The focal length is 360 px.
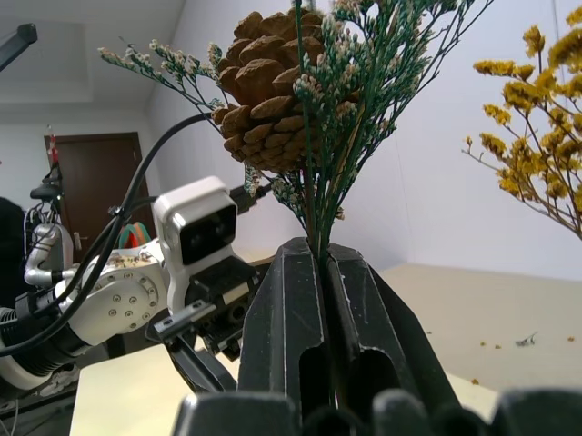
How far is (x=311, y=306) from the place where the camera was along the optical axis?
6.5cm

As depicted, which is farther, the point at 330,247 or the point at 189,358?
the point at 189,358

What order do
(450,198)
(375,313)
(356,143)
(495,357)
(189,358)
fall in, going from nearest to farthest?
(375,313), (356,143), (189,358), (495,357), (450,198)

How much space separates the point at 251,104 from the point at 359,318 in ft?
0.20

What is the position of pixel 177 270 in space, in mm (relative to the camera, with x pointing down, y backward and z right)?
(33, -229, -69)

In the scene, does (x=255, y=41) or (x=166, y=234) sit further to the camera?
(x=166, y=234)

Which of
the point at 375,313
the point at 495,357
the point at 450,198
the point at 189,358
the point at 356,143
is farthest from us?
the point at 450,198

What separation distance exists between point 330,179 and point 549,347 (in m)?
0.49

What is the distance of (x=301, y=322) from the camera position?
6.1 cm

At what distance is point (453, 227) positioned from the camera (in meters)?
0.79

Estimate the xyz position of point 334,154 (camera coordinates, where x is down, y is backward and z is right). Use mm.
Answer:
(-16, -90, 12)

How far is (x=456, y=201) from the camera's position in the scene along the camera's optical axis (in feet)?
2.54

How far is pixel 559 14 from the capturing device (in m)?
0.51

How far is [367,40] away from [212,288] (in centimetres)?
16.9

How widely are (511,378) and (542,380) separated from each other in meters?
0.03

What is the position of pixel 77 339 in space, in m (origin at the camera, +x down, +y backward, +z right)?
(0.092, -0.269, -0.157)

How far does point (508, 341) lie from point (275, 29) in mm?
512

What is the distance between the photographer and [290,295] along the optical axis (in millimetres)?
67

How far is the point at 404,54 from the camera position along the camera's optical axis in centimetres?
8.9

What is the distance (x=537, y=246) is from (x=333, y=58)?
708 mm

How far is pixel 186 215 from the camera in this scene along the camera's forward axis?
208 mm

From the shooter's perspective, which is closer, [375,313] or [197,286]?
[375,313]

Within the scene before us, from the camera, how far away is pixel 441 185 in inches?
31.42
